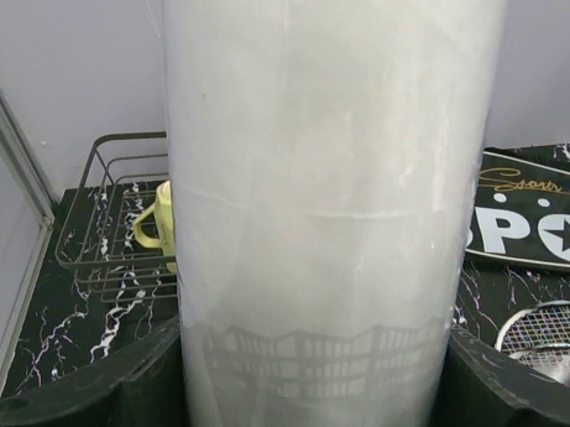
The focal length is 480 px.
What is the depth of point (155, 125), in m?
0.715
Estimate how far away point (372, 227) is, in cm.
7.7
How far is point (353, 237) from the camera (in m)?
0.077
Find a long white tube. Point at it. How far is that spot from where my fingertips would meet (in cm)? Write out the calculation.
Where the fingertips would meet: at (312, 316), depth: about 14.9 cm
Long white tube: at (329, 72), depth: about 6.8 cm
Forward = object depth - fingertip depth = 6.8 - 14.9 = -8.1 cm
Right of the fingertips: about 0.3 cm
Down from the fingertips: about -4.5 cm
Total distance = sqrt(forward^2 + right^2 + down^2) = sqrt((-8.1)^2 + 0.3^2 + (-4.5)^2) = 9.3 cm
